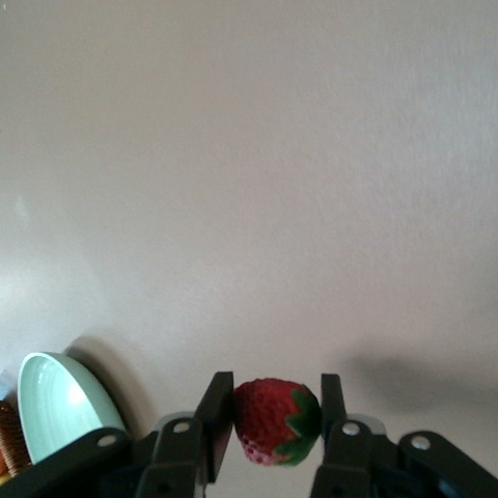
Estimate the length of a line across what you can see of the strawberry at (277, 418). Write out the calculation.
Physical size ≈ 2.9 cm
Edges: (277, 379), (277, 465)
Size in pixels = 465 - 379 = 86 px
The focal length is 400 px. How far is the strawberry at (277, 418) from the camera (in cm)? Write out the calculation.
Depth = focal length * physical size / size in pixels = 400 * 2.9 / 86 = 13.5 cm
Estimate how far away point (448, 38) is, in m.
0.152
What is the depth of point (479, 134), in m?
0.152
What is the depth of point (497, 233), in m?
0.154
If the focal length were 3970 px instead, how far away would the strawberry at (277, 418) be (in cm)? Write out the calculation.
Depth = focal length * physical size / size in pixels = 3970 * 2.9 / 86 = 133.9 cm
